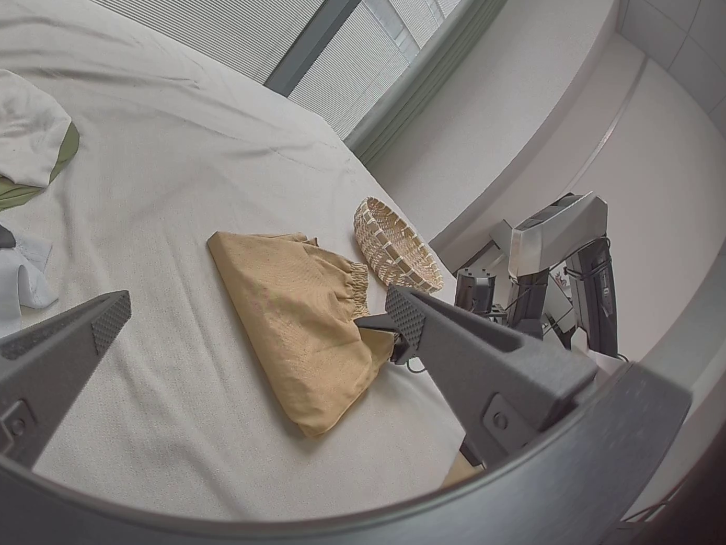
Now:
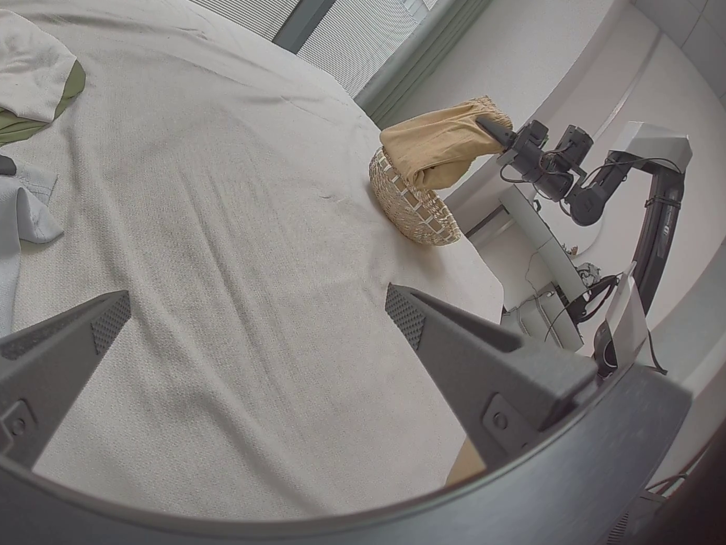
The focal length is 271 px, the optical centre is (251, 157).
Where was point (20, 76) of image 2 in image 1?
[17, 140]
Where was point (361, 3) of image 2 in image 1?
[352, 46]
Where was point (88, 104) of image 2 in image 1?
[81, 167]
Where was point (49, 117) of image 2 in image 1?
[45, 182]
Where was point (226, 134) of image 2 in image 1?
[212, 193]
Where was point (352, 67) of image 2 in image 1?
[343, 104]
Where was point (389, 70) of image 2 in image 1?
[379, 109]
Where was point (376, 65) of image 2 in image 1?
[366, 104]
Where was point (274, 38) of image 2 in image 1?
[266, 81]
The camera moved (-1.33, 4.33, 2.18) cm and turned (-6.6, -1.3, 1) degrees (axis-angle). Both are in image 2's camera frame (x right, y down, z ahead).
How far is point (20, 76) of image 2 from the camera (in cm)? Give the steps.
In image 1: (17, 140)
Lens distortion: too large to triangulate
Estimated depth ≈ 22.4 cm
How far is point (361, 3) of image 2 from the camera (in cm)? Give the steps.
In image 1: (352, 46)
Lens distortion: too large to triangulate
Estimated depth ≈ 131.5 cm
